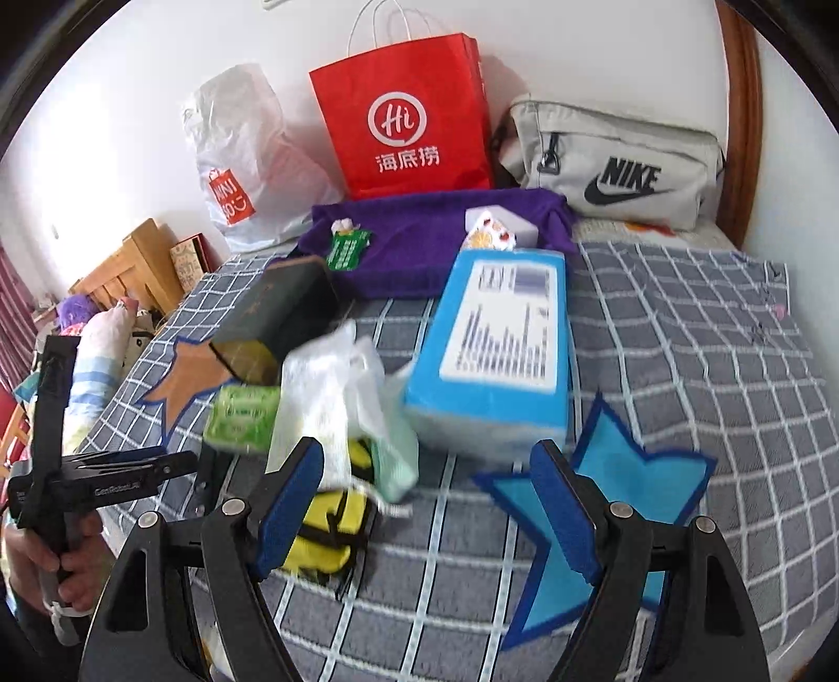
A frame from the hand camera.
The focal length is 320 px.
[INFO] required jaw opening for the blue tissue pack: 0.086 m
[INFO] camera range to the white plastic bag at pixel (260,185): 0.385 m
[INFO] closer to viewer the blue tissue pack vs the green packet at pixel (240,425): the blue tissue pack
